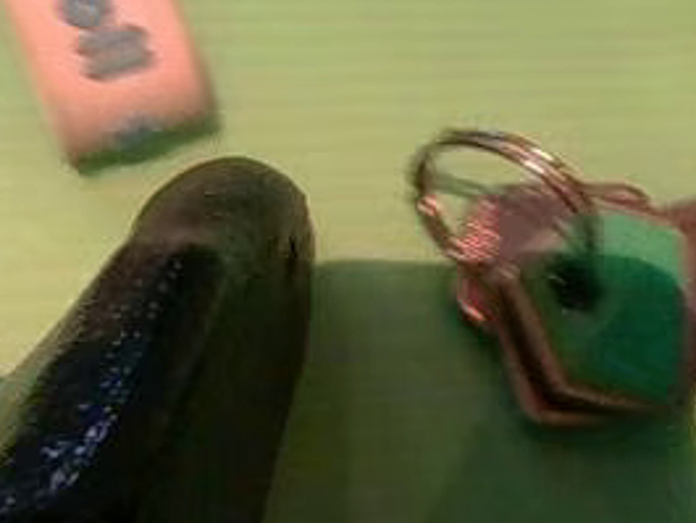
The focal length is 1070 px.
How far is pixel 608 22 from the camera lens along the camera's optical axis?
133 mm

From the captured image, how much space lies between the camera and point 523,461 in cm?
10.7

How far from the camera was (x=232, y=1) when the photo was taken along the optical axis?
0.418ft

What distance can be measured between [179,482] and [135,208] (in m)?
0.050

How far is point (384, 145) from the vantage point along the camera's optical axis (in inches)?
4.74

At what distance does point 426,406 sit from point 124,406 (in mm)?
46

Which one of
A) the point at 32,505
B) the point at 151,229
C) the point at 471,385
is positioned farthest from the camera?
the point at 471,385

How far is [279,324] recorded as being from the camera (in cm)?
9.3

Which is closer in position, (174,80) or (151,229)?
(151,229)

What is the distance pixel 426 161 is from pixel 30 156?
41mm

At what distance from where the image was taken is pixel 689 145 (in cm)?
12.4

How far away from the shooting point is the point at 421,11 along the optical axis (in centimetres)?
13.0

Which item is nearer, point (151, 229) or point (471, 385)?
point (151, 229)

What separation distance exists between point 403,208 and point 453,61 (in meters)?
0.022

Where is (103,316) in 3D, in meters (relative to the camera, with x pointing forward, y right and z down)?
(0.074, -0.016, 0.003)

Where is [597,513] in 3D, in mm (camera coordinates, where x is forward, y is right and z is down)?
(105, 25, 25)

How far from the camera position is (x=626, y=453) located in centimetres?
10.8

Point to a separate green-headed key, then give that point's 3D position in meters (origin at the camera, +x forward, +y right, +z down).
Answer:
[605, 314], at (0.101, 0.025, 0.005)
